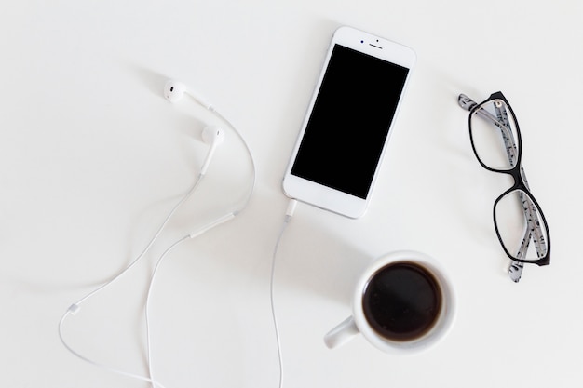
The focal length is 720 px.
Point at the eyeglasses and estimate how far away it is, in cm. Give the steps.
Pixel: (519, 196)
Opposite edges: (485, 101), (534, 263)
Span in the image = sqrt((534 - 485)^2 + (263 - 101)^2) = 169 px
Real span ≈ 13.1 cm
Depth = focal length * real span / span in the image = 720 * 13.1 / 169 = 55.8 cm
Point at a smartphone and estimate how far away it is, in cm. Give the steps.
Pixel: (348, 122)
Opposite edges: (320, 207), (376, 36)
Span in the image = sqrt((376 - 320)^2 + (207 - 36)^2) = 180 px
Real span ≈ 13.6 cm
Depth = focal length * real span / span in the image = 720 * 13.6 / 180 = 54.4 cm
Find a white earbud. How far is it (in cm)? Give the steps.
Pixel: (181, 90)
Opposite edges: (164, 86), (213, 107)
Span in the image = sqrt((213 - 164)^2 + (107 - 86)^2) = 53 px
Real span ≈ 4.0 cm
Depth = focal length * real span / span in the image = 720 * 4.0 / 53 = 54.3 cm
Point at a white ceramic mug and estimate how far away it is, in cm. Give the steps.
Pixel: (377, 333)
Opposite edges: (325, 342), (449, 280)
Span in the image = sqrt((449 - 325)^2 + (342 - 280)^2) = 139 px
Real span ≈ 9.2 cm
Depth = focal length * real span / span in the image = 720 * 9.2 / 139 = 47.7 cm
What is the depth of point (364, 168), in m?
0.544
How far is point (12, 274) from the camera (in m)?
0.542
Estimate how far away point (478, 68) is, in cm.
56.4
